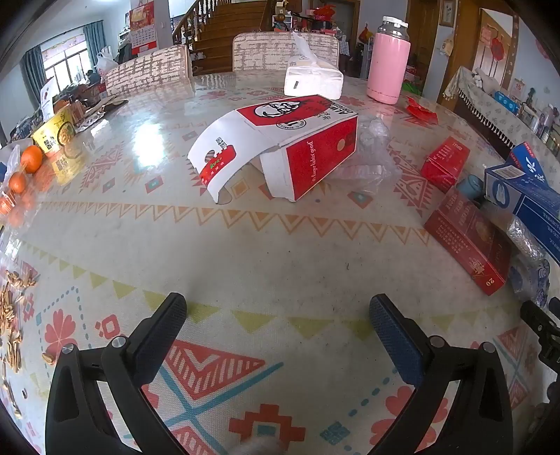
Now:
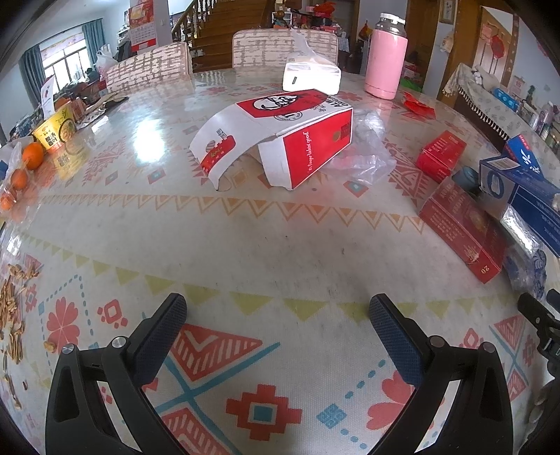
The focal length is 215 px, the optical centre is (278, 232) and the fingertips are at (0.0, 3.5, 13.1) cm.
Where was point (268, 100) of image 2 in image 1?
[270, 107]
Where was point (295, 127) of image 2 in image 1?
[299, 136]
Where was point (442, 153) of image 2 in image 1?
[447, 161]
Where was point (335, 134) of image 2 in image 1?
[339, 143]
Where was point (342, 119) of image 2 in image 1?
[347, 127]
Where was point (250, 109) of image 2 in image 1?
[251, 116]
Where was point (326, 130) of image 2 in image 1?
[330, 139]
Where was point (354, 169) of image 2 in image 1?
[359, 179]
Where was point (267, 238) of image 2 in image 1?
[269, 253]
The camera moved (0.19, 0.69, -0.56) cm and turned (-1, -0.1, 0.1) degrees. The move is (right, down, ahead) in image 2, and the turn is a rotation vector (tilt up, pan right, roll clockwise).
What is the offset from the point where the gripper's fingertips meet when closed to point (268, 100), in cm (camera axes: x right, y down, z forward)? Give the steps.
Match in image 1: (270, 107)
Lens distortion: too large to triangulate
Depth ~ 15.2 cm
Right of the camera ~ -0.8 cm
Down from the camera ~ -10.8 cm
Offset = (right, down, depth) - fingertips = (-0.8, -10.8, 15.2) - (0.0, 3.5, 13.1) = (-0.8, -14.3, 2.1) cm
Between the fingers? no
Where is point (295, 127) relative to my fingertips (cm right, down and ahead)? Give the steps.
Match in image 1: (299, 136)
Lens distortion: small
Corrected for the turn = (299, 136) rotated by (1, 0.1, -0.1) degrees = (299, 131)
Disparity in x = 299 - 295 = 4 px, too small to triangulate
Depth ~ 12.6 cm
Right of the camera ~ 1.1 cm
Down from the camera ~ -6.8 cm
Offset = (right, down, depth) - fingertips = (1.1, -6.8, 12.6) - (0.0, 3.5, 13.1) = (1.1, -10.3, -0.5) cm
Between the fingers? no
